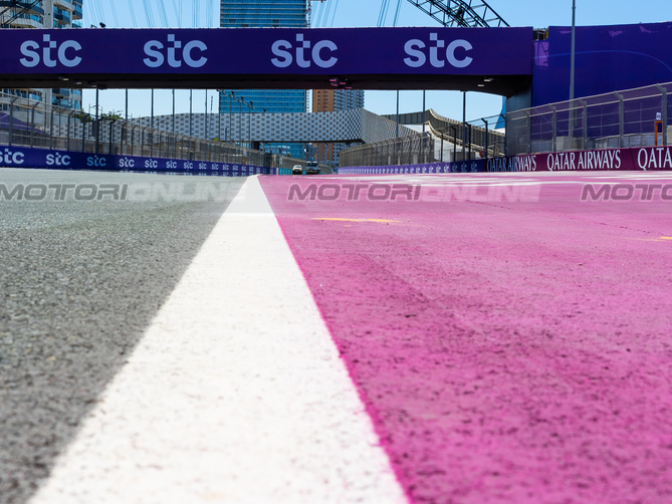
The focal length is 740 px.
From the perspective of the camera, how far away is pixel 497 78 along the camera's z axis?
3992cm

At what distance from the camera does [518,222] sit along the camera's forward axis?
15.6 feet

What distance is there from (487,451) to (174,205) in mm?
6127

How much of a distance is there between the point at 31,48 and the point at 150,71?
22.2 feet

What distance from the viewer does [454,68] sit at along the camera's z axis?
1512 inches

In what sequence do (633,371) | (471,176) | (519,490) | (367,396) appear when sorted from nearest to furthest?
(519,490)
(367,396)
(633,371)
(471,176)

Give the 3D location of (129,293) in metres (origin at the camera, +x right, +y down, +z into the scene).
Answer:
(-0.56, 0.11, 1.99)

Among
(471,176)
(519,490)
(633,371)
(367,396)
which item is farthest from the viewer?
(471,176)

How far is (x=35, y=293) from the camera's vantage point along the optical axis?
1.90 meters

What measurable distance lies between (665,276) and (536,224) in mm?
2134

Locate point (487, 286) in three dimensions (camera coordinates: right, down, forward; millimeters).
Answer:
(437, 96, 2228)

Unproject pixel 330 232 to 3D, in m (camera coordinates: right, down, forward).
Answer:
(-0.03, -0.11, 4.01)

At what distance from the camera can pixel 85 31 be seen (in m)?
37.7

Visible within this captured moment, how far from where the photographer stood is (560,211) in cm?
583

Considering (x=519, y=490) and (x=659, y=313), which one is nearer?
(x=519, y=490)

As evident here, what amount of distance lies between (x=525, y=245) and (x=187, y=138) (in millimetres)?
49747

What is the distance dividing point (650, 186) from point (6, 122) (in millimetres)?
23104

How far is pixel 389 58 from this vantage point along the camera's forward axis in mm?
38417

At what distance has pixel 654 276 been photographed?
8.19 feet

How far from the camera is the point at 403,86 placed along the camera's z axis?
138 ft

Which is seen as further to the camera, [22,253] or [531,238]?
[531,238]

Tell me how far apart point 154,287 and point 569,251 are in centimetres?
185

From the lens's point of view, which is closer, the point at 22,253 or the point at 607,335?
the point at 607,335
